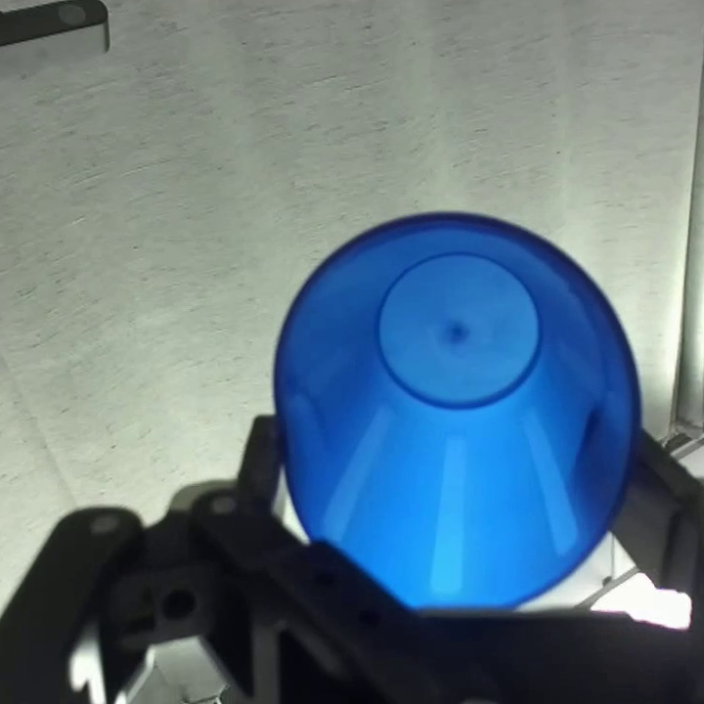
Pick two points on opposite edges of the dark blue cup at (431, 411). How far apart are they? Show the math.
Actual span ~ 7.3 cm
Endpoints: (277, 411), (639, 411)
Span in the image = 639 - 277 = 362 px
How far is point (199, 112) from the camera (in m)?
1.02
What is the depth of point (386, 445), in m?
0.16
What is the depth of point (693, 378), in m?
2.12
